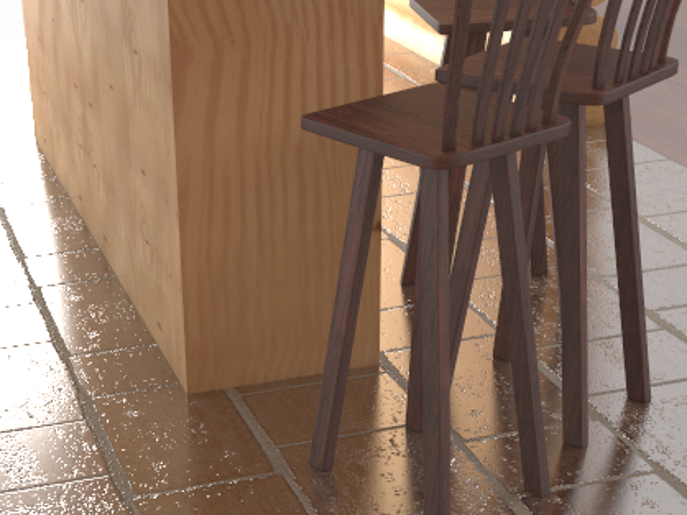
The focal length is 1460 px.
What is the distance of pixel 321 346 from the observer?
389 centimetres

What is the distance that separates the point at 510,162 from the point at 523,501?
2.54 feet

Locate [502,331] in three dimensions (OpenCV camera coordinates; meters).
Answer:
(0.42, 0.20, 3.96)

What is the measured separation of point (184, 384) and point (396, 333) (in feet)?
2.21

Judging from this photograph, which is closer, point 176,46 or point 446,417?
point 446,417

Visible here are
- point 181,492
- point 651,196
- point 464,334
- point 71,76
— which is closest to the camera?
point 181,492

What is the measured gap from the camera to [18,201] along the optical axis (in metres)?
5.27

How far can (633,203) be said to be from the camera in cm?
359

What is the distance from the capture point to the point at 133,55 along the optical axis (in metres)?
3.87

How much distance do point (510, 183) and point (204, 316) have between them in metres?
1.00

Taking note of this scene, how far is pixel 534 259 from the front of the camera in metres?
4.53

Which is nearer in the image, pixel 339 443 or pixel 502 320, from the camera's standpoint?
pixel 339 443

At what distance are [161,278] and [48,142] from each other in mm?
1912

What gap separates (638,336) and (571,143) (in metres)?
0.59

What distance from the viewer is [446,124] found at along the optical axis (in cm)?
284

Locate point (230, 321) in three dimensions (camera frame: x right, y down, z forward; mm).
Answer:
(-290, 165, 3770)

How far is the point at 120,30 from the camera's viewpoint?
400cm

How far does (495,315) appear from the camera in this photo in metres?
4.28

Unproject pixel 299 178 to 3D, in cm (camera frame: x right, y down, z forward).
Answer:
(-11, -20, 370)

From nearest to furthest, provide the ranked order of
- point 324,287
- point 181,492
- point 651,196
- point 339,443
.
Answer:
point 181,492 → point 339,443 → point 324,287 → point 651,196

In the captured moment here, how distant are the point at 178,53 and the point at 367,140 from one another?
0.72 m

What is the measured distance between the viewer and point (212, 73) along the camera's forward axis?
3527 mm

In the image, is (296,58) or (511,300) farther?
(296,58)
